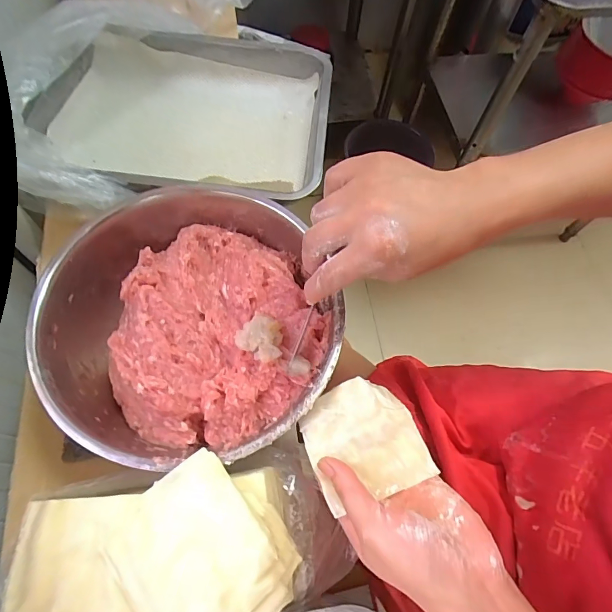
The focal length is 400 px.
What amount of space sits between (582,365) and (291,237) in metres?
1.385

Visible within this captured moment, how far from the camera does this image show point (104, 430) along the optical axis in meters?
0.299

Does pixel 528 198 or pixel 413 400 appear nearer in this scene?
pixel 528 198

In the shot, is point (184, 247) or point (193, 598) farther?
point (184, 247)

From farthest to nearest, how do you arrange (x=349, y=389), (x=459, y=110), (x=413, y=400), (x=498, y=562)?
(x=459, y=110), (x=413, y=400), (x=349, y=389), (x=498, y=562)

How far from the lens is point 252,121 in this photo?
519mm

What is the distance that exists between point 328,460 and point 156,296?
0.188 metres

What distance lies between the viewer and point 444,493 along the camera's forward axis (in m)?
0.269

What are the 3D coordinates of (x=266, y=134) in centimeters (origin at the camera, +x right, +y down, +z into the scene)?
(-5.2, -22.2, 51.5)

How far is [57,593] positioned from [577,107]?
136.9cm

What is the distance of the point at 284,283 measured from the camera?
34.6 centimetres

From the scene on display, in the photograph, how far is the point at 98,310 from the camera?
14.61 inches

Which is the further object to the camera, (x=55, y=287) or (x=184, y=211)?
(x=184, y=211)

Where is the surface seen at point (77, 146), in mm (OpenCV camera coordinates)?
(-279, -194, 486)

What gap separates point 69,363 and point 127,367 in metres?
0.054

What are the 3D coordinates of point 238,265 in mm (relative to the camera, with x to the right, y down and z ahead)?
(-59, -36, 352)

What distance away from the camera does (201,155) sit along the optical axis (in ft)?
1.624

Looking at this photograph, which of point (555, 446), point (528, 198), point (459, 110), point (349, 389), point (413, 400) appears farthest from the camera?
point (459, 110)

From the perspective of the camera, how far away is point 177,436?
32.1 centimetres

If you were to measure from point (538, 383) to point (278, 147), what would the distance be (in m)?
0.421

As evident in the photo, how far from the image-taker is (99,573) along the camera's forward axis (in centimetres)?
25.5

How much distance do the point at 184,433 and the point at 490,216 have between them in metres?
0.278

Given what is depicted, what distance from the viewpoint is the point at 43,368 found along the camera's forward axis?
29.5 centimetres
